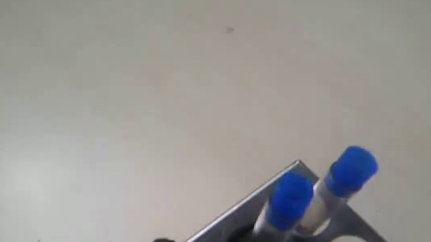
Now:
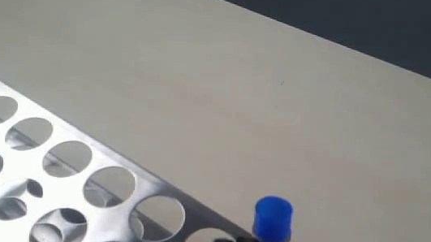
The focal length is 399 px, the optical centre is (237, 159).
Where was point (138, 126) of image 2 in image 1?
out of view
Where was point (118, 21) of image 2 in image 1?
[398, 70]
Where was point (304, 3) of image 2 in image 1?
out of view
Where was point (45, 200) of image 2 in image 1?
out of view
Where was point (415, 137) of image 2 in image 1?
out of view
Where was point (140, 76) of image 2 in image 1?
out of view
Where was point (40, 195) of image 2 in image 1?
out of view
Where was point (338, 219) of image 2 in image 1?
out of view
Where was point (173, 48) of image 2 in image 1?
out of view
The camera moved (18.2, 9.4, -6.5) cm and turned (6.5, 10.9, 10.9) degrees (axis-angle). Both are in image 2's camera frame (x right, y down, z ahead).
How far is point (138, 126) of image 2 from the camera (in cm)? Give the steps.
Same point in image 1: out of view, so can't triangulate
Estimated depth ≈ 31.9 cm
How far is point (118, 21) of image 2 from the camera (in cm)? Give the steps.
Same point in image 1: (398, 70)
Lens distortion: small
Without the rotation = (398, 70) rotated by (-6.5, -10.9, -10.9) degrees = (299, 100)
Disparity in x = 299 - 118 = 181 px
Pixels from centre = 299 - 237 = 62 px
Depth = (focal length · move right - pixels from centre · move ahead) / disparity = (399 · 18.2 - 62 · (-6.5)) / 181 = (7261.8 - (-403)) / 181 = 7664.8 / 181 = 42.3 cm
